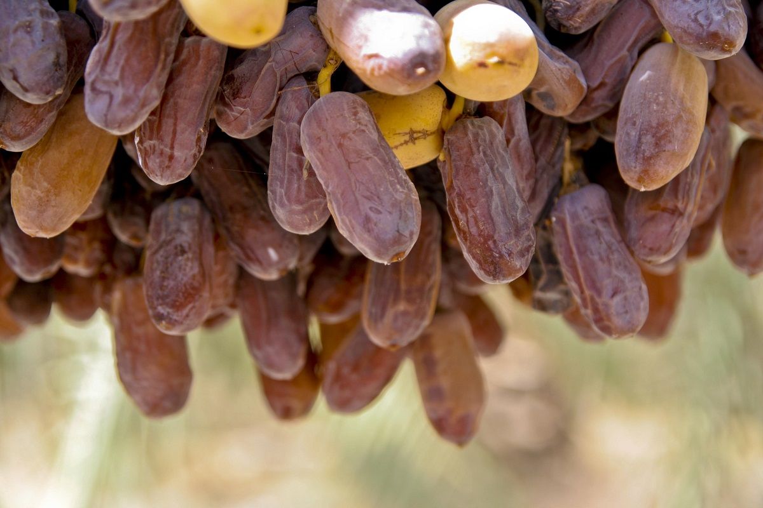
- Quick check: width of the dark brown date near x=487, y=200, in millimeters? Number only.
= 17
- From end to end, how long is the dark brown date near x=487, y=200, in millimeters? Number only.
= 38
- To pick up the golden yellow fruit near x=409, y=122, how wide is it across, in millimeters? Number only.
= 22
